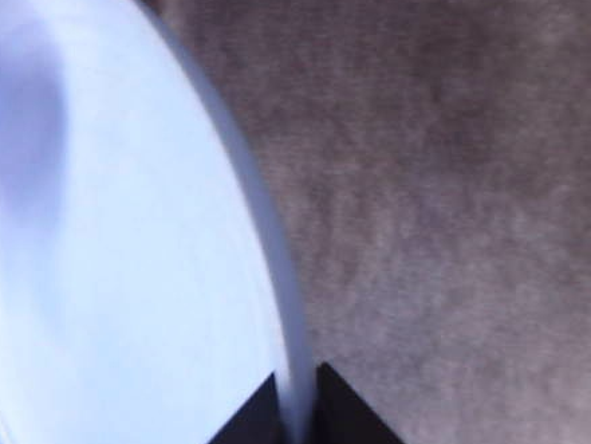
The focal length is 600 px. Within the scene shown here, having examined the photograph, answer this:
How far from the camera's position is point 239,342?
0.132 meters

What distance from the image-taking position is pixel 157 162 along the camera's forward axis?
14.3 centimetres

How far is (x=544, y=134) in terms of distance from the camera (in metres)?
0.174

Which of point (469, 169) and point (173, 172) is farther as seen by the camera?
point (469, 169)

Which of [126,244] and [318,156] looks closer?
[126,244]

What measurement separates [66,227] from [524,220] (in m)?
0.134

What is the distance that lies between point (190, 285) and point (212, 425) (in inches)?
1.31

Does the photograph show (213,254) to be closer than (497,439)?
Yes

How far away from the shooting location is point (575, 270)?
0.170m

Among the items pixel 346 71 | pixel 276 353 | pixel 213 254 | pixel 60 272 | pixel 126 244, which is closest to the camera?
pixel 276 353

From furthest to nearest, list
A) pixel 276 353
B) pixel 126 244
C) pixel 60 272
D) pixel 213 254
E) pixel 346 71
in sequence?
pixel 346 71 > pixel 60 272 > pixel 126 244 > pixel 213 254 > pixel 276 353

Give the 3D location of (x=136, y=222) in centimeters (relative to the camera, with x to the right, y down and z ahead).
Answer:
(-4.0, 0.0, 15.4)

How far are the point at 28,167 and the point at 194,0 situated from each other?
0.118 meters

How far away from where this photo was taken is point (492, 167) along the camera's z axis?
7.24 inches

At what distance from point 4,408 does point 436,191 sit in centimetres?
16.3

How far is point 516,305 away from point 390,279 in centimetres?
4.3

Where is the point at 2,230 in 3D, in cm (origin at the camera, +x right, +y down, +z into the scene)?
(-9.7, 0.3, 20.3)

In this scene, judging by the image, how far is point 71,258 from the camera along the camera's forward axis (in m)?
0.179

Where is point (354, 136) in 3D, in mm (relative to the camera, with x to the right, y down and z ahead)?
(21, -30, 215)

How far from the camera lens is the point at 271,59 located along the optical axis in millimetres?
238

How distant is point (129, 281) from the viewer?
0.161 metres

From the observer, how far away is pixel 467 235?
0.190 meters

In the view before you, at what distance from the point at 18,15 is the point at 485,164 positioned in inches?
5.34
